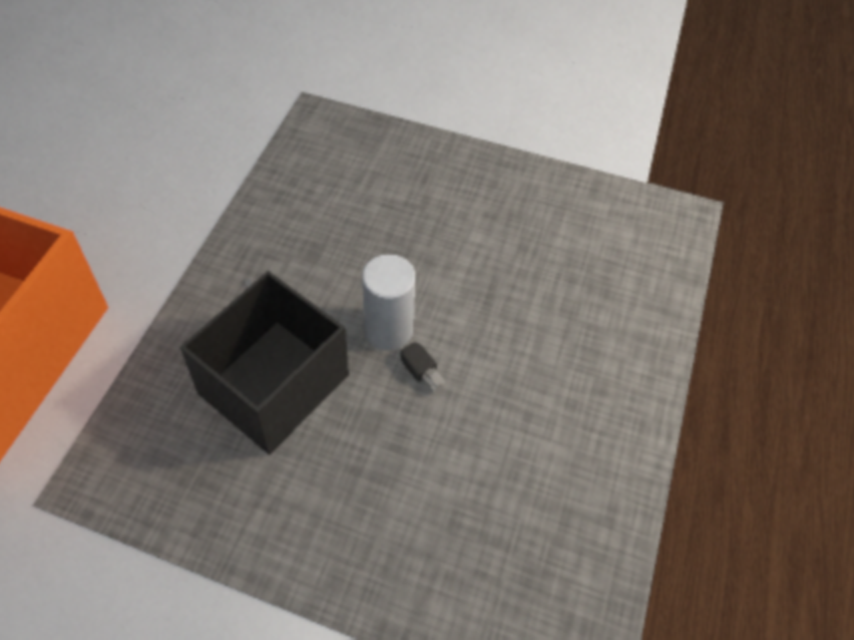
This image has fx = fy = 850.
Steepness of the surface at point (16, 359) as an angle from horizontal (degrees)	90 degrees
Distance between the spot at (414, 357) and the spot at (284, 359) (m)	0.10m
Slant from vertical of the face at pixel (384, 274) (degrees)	90 degrees
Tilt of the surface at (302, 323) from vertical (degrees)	0 degrees
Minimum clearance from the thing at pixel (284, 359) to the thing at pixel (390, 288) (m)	0.03m
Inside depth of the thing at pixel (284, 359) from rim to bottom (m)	0.07m
